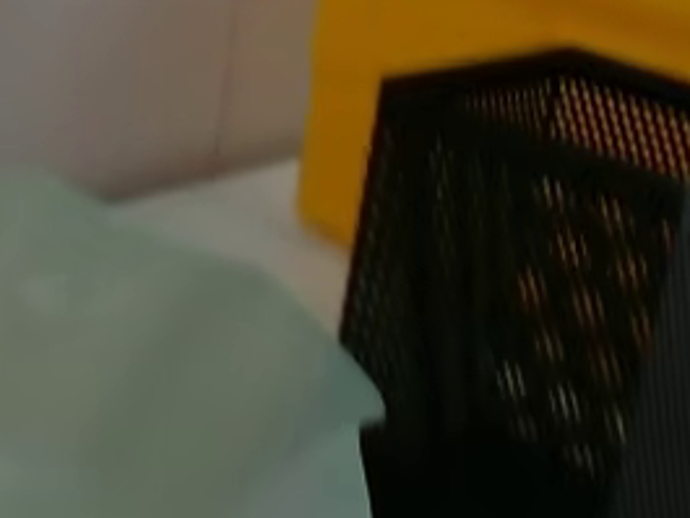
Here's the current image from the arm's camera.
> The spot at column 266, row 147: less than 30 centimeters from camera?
no
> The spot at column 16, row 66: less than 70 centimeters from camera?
yes
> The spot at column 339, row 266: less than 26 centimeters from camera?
no
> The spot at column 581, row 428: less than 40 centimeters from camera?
yes
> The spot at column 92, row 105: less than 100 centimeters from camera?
yes
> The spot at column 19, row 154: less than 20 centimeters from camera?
no
